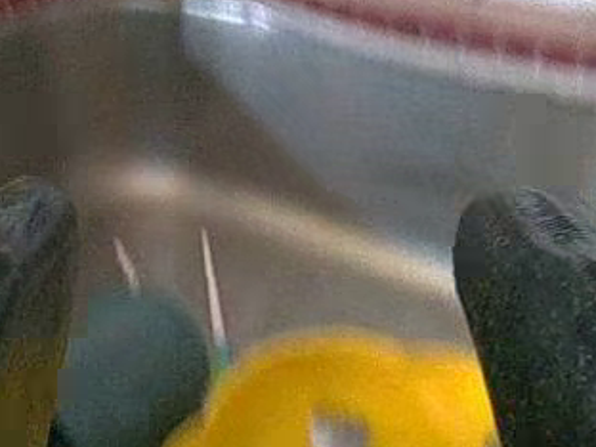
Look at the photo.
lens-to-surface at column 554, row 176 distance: 0.392 m
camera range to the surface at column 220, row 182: 0.501 m
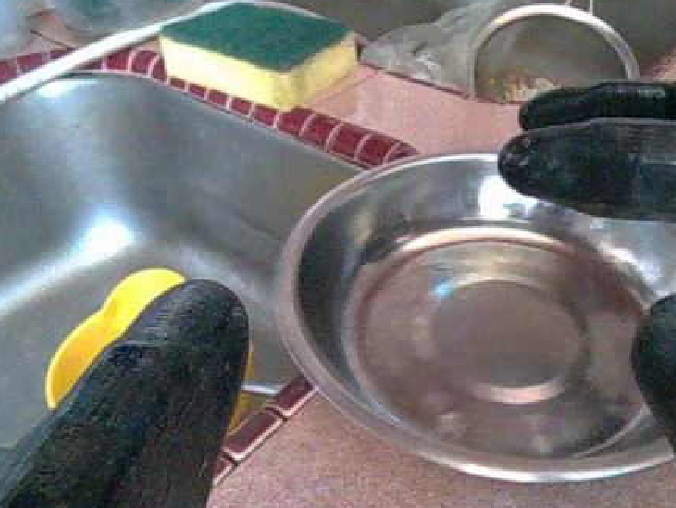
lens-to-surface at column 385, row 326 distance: 0.217 m
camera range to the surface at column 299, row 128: 0.347 m
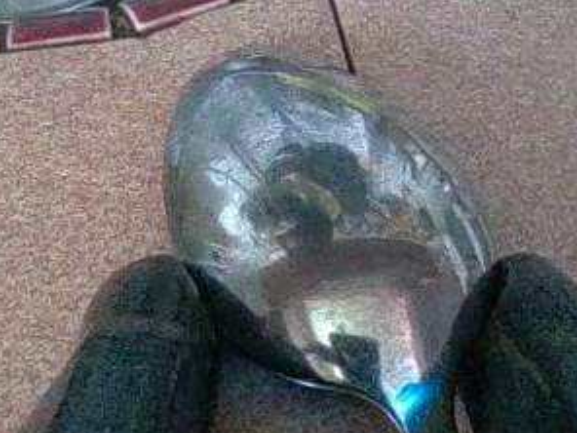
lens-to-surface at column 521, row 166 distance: 0.120 m
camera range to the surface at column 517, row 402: 0.080 m
